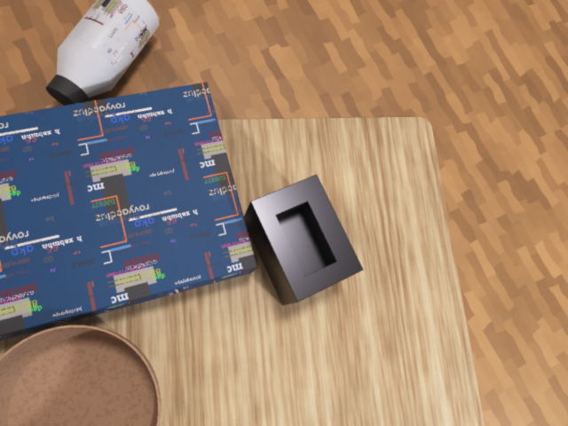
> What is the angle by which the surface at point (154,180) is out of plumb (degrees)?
90 deg
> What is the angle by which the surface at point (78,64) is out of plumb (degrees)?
58 deg
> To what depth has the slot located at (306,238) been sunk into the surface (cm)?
3 centimeters
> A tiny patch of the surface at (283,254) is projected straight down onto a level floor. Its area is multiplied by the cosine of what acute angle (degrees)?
0 deg
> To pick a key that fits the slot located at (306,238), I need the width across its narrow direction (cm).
3 centimeters
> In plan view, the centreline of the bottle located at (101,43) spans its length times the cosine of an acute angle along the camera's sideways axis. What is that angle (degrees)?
62 deg
